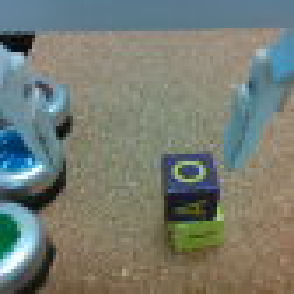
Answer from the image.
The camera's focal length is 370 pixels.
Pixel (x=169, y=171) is 2.6 inches above the table.
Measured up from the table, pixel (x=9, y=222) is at 1.6 inches.
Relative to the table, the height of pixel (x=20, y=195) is 0.9 inches.
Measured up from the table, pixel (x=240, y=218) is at 0.0 inches.
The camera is 9.9 inches above the table.
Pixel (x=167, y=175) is 2.6 inches above the table.
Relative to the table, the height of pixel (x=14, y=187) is 1.2 inches.
